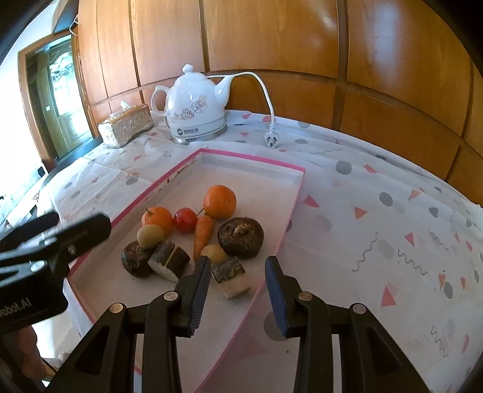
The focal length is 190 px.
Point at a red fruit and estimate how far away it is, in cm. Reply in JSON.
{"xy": [185, 221], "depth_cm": 19.9}
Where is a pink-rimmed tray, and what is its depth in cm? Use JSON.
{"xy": [256, 163], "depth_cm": 28.2}
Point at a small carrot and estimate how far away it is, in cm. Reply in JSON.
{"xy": [203, 232], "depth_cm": 19.2}
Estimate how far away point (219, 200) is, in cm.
20.3
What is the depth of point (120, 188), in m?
0.302
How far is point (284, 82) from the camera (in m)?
0.375
